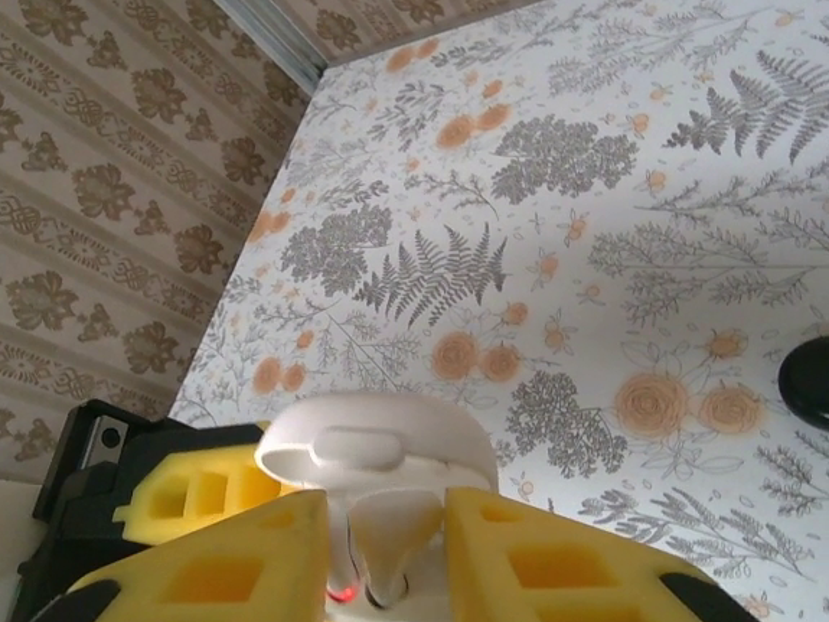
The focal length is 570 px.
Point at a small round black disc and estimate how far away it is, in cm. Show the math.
Position in the image: (809, 368)
Edge pixels: (807, 342), (807, 422)
Apparent size = 422 - 342 = 80 px
Physical size ~ 4.0 cm
Distance from the camera = focal length * physical size / apparent size = 570 * 4.0 / 80 = 28.5 cm
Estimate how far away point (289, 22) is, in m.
0.786
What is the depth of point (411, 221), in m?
0.537
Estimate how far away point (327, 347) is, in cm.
53.1
